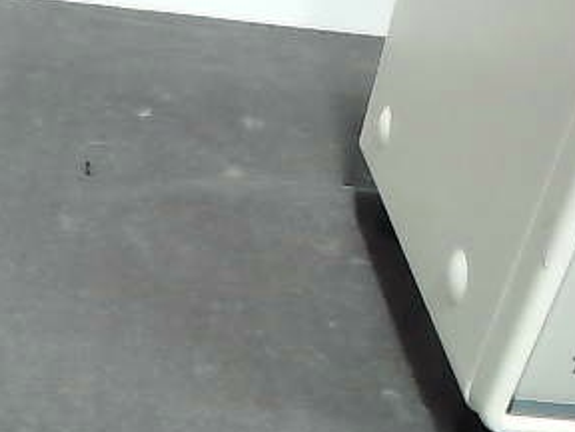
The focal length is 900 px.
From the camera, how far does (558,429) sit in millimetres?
292

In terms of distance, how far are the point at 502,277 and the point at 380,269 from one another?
139 mm

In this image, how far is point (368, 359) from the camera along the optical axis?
1.168ft

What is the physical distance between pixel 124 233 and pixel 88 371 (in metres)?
0.100

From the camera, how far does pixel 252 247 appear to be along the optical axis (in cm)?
41.5

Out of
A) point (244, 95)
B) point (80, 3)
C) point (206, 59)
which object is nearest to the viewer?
point (244, 95)

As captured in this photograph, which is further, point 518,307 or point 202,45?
point 202,45

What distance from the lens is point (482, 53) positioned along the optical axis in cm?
31.7

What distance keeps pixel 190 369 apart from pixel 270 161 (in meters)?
0.191

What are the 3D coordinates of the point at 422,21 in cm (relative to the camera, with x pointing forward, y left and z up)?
(38.6, -5.3, 7.8)

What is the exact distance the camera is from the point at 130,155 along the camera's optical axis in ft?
1.565

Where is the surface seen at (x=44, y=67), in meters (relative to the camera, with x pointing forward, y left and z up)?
(0.561, 0.151, 0.094)

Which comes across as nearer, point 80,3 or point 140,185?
point 140,185

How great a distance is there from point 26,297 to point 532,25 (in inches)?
8.09

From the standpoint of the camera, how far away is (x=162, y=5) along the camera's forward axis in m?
0.698

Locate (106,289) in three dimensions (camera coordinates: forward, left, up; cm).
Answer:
(36.5, 7.4, -3.0)

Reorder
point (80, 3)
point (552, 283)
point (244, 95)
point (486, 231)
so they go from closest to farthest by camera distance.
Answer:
point (552, 283)
point (486, 231)
point (244, 95)
point (80, 3)

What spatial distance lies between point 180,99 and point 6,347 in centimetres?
26.5

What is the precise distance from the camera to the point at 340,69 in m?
0.647

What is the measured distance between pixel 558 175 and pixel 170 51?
0.408 meters

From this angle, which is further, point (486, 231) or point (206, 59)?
point (206, 59)

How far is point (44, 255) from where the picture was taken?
0.379 m

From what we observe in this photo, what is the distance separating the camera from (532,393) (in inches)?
11.26
